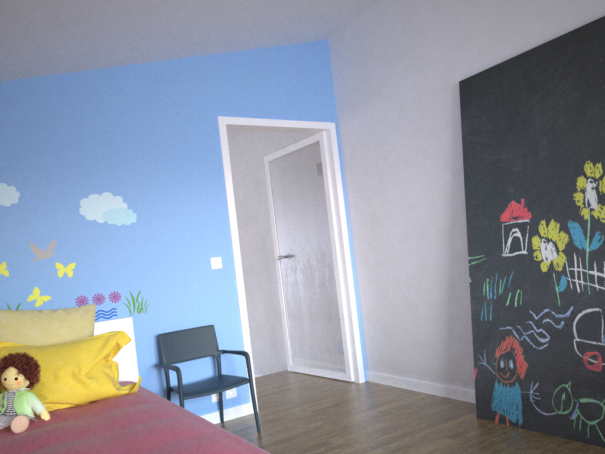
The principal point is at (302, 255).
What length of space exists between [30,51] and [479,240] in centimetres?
268

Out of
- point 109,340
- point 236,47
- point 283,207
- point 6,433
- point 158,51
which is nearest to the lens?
point 6,433

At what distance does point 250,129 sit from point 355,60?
98 centimetres

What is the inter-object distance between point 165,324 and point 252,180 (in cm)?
260

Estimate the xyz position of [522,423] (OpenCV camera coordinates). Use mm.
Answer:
(1183, 901, 2813)

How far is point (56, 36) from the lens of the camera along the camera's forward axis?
2.68m

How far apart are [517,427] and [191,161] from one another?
2613 millimetres

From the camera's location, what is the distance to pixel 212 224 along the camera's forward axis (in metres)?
3.66

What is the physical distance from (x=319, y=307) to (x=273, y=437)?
5.17ft

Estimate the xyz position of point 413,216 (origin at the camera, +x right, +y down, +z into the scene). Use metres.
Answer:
(0.78, -0.27, 3.67)

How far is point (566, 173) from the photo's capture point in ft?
8.56

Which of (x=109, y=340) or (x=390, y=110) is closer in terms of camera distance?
(x=109, y=340)

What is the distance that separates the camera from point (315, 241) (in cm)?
452

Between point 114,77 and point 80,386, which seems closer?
point 80,386

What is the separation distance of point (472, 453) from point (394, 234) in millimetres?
1724

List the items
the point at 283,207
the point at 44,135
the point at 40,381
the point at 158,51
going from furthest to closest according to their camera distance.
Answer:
the point at 283,207 > the point at 158,51 > the point at 44,135 > the point at 40,381

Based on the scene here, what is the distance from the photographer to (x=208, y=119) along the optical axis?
3701mm

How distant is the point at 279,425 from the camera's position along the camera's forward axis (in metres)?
3.35

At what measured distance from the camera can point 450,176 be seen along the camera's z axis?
11.0 feet

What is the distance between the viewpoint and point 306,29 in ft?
12.7

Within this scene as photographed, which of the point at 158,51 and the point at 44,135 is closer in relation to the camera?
the point at 44,135

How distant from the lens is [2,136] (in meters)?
3.02

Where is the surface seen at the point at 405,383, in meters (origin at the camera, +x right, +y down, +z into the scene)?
(0.76, 0.95, 3.90)
